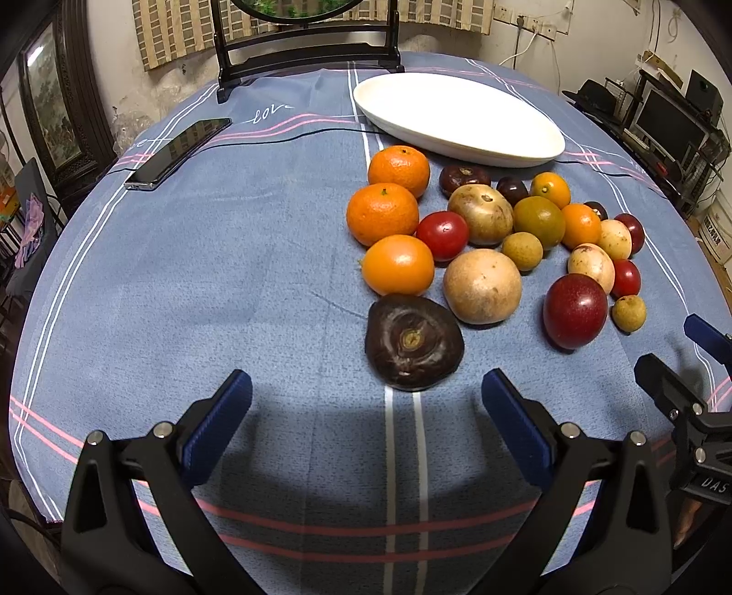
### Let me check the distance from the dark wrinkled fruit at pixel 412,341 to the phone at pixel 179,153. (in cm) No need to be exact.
34 centimetres

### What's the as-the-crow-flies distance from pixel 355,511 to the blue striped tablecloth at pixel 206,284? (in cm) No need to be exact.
15 centimetres

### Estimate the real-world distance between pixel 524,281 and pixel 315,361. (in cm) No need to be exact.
14 centimetres

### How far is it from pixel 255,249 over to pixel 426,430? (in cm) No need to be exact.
15 centimetres

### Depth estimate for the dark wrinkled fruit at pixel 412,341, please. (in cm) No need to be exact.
12 centimetres

